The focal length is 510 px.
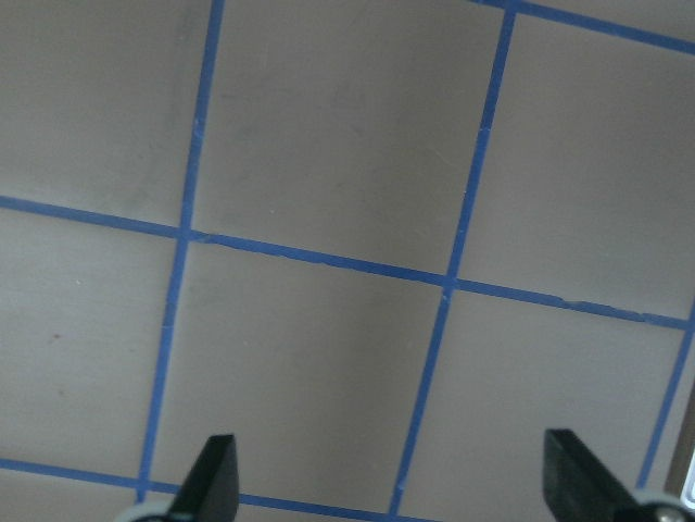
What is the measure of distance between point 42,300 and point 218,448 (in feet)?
1.242

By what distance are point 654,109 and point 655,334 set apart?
0.674ft

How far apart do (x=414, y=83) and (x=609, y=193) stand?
0.655 feet

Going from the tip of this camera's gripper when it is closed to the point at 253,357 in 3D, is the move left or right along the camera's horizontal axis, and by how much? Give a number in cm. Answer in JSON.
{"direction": "left", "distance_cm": 9.8}

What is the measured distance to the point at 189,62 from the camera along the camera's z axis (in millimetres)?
411

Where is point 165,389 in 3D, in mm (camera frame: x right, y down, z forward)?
(-166, 116, 455)

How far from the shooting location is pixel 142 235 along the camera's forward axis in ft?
1.415

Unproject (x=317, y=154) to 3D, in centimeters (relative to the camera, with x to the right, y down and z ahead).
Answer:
(-2.7, -9.0, 42.9)

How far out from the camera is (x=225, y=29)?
1.339 ft

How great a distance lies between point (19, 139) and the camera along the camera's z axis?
413mm

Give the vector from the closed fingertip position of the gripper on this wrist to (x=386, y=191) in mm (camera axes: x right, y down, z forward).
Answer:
(20, -117, 277)

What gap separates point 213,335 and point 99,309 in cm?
10.0

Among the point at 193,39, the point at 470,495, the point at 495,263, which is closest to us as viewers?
the point at 193,39

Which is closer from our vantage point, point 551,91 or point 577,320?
point 551,91

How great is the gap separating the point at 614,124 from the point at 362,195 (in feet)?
0.748

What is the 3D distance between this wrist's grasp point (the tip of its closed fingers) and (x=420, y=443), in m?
0.342

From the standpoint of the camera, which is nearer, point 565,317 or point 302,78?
point 302,78

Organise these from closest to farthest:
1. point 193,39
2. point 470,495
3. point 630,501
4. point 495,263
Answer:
point 630,501
point 193,39
point 495,263
point 470,495

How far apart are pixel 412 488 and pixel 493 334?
16.9 cm

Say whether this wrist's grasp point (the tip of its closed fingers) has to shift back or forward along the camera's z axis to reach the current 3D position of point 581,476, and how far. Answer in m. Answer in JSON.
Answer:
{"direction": "back", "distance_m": 0.039}

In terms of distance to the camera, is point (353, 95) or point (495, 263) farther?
point (495, 263)

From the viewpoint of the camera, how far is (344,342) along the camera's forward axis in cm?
45.7

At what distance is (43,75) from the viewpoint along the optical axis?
1.332 feet

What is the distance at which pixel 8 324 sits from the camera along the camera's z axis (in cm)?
43.7

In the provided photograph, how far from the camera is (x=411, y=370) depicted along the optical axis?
46.5 centimetres

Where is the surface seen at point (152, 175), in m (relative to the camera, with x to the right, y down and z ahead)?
(-0.165, -0.072, 0.424)

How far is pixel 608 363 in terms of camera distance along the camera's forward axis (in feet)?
1.559
